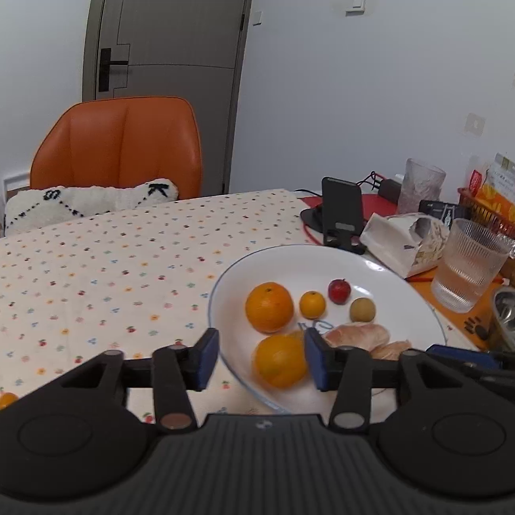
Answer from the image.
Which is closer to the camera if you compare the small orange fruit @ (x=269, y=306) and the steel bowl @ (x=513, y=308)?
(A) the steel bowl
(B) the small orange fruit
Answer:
B
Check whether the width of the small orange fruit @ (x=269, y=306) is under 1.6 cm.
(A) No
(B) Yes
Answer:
A
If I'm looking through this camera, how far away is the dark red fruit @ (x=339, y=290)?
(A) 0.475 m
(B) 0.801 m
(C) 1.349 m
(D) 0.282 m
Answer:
D
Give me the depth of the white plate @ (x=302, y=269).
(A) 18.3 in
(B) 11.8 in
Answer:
B
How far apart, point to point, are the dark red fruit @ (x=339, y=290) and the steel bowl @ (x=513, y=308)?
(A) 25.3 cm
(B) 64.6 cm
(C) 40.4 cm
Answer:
A
